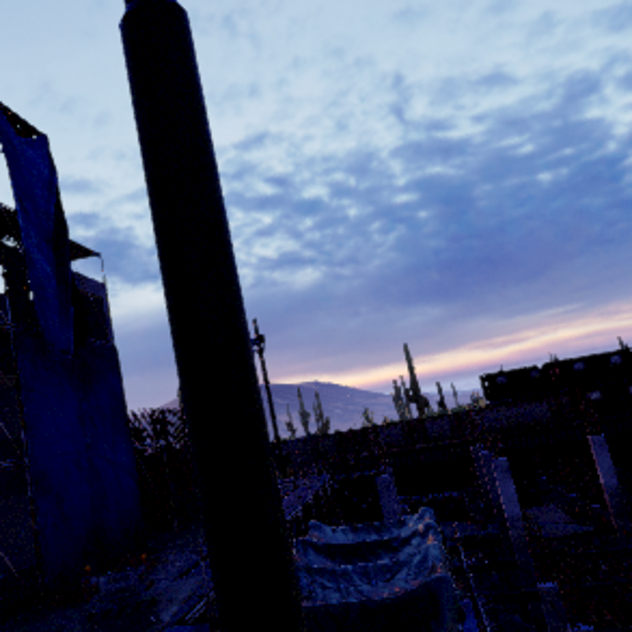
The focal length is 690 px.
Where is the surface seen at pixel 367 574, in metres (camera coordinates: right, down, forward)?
(0.60, 3.56, 10.04)

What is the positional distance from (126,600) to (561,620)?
47.0 feet

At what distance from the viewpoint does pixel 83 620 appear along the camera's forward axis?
1630 centimetres

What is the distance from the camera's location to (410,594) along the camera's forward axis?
8371mm

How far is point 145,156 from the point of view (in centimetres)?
299

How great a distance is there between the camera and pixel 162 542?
27792 mm

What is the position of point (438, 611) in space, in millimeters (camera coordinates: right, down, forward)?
(1238, 3218, 8126)

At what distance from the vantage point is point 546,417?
63403mm

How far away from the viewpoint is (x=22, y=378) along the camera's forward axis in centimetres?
1934

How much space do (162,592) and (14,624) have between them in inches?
154

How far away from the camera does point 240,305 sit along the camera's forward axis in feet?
9.67

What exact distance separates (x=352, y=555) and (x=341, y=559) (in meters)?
0.20

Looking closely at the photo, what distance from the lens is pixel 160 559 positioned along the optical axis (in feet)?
76.8

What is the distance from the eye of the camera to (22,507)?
91.5ft

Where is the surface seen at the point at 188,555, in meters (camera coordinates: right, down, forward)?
(-4.57, 8.30, 23.90)
